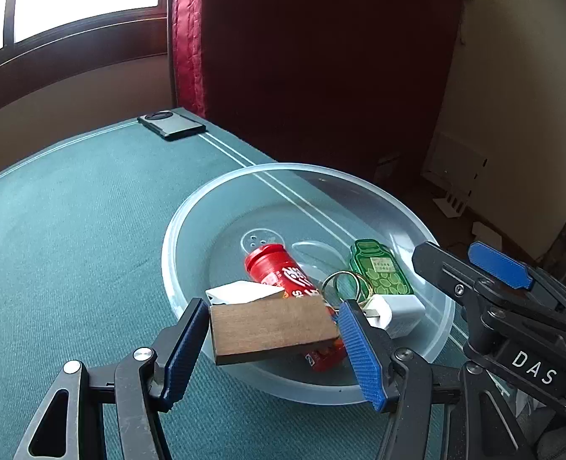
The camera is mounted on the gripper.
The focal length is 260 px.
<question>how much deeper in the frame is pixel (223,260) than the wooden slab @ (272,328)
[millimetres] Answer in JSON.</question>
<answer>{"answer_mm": 93}</answer>
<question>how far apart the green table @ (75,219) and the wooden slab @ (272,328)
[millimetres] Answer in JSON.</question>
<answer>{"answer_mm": 240}</answer>
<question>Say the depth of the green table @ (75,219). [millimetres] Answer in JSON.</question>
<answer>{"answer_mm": 206}</answer>
